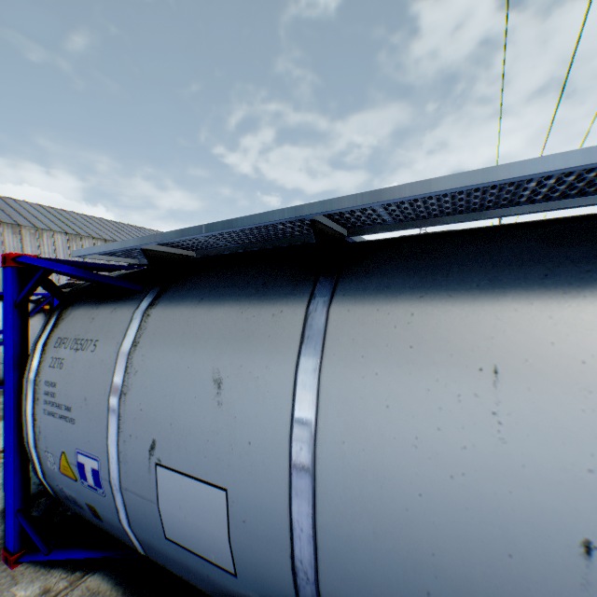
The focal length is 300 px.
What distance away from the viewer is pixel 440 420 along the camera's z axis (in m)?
1.16

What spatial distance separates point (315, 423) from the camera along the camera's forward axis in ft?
4.57

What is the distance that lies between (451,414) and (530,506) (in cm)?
34

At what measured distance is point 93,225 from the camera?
4344 cm

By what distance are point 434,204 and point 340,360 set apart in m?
0.93

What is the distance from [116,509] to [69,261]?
2.57 m

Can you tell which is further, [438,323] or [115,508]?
[115,508]

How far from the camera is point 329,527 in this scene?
4.33 feet

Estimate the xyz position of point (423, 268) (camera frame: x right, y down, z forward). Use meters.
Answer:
(0.62, -0.15, 1.48)

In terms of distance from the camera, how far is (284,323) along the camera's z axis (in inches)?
64.9

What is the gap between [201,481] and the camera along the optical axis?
170 centimetres

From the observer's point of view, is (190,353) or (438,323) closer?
(438,323)

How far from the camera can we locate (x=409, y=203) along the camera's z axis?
1513mm

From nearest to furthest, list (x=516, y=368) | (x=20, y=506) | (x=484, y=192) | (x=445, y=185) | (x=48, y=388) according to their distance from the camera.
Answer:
1. (x=516, y=368)
2. (x=445, y=185)
3. (x=484, y=192)
4. (x=48, y=388)
5. (x=20, y=506)

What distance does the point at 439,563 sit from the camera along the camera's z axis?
1.11m

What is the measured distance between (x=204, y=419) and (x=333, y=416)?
0.79m

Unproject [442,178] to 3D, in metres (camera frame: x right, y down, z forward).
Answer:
(0.59, -0.49, 1.23)

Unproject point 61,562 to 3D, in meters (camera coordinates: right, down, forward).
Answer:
(-2.31, 2.57, 2.91)

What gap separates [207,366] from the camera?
70.3 inches

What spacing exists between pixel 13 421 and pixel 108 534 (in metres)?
1.53

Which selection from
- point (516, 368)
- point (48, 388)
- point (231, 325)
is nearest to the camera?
point (516, 368)

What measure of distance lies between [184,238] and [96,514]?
2.40 m
